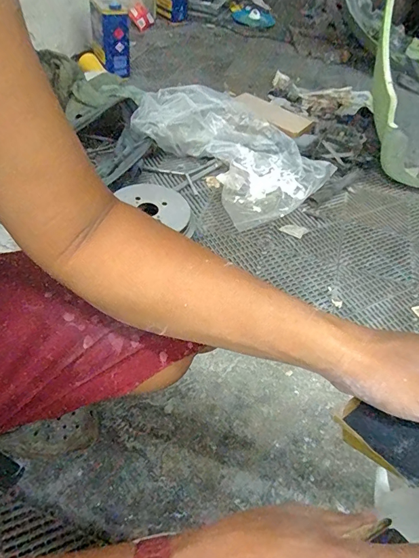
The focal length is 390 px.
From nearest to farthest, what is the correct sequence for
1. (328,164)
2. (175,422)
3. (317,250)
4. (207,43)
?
(175,422) < (317,250) < (328,164) < (207,43)

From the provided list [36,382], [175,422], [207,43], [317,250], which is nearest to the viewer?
[36,382]

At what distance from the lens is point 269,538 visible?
9.00 inches

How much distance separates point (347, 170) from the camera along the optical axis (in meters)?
1.300

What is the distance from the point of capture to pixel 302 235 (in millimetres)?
1086

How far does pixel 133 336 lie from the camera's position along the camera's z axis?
0.382 metres

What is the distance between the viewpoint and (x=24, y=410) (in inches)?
15.06

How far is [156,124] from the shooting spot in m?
1.132

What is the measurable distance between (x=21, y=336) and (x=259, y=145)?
1067mm

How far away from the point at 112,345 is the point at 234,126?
1.032 metres

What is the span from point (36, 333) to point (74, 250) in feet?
0.384

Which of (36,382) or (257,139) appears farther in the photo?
(257,139)

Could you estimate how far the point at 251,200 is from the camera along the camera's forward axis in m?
1.162

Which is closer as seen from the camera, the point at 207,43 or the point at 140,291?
the point at 140,291

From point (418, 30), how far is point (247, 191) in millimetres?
1559

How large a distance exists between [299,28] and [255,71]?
764mm

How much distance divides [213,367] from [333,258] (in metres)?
0.459

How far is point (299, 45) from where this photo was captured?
214.1 cm

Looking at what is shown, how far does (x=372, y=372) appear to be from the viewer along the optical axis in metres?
0.264

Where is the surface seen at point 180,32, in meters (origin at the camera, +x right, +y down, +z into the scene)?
(-0.144, -1.233, 1.970)

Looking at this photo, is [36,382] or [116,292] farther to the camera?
[36,382]

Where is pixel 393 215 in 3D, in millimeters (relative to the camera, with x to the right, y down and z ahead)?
(558, -192, 1193)
